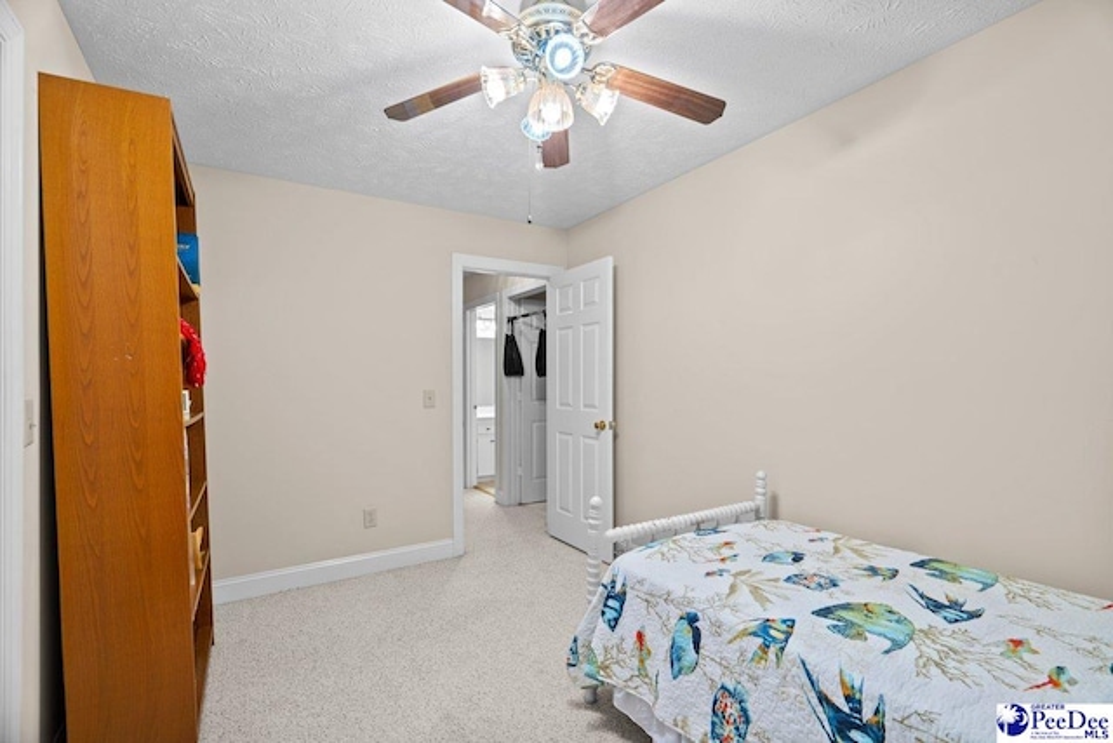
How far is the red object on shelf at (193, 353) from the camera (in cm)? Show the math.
Edges: (186, 320), (192, 388)
Real size: about 25.6 cm
Apparent size = sqrt((192 - 186)^2 + (388 - 320)^2) = 68 px
Focal length: about 520 px
Depth = focal length * real size / apparent size = 520 * 25.6 / 68 = 195.8 cm
